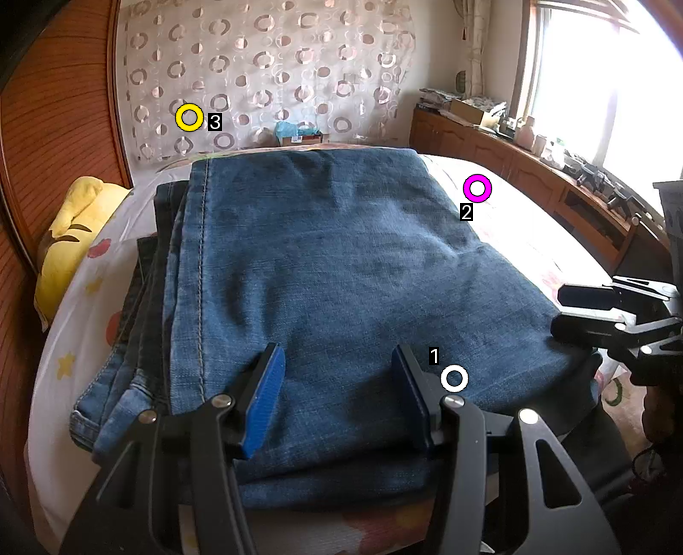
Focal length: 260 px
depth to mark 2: 36.8 cm
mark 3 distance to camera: 140.6 cm
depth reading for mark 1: 11.1 cm
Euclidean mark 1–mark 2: 36.9 cm
